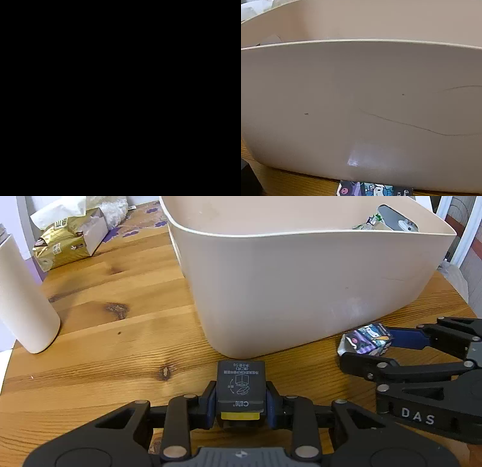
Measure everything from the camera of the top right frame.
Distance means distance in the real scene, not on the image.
distance the spot at pixel (308, 94) and the spot at pixel (372, 3)
A rough figure will do. Reply in plain English. Looks like 0.20 metres.
How far does the camera sit from the spot at pixel (308, 94)? A rough figure will do. Reply in plain English. Around 0.13 metres.
How far away from the viewer does the spot at pixel (366, 125) sit? A rough figure will do. Reply in plain English. I'd say 0.13 metres.
Calculate the distance from the spot at pixel (317, 22) to the spot at pixel (269, 85). A rough figure will do. Reply in plain English. Close to 0.20 metres.
What's the depth of the spot at pixel (285, 170) in this frame? A rough figure will do. Reply in plain English. I'd estimate 0.20 metres.
Camera-wise, the spot at pixel (372, 3) or the spot at pixel (310, 150), which is closer? Reply in plain English. That's the spot at pixel (310, 150).
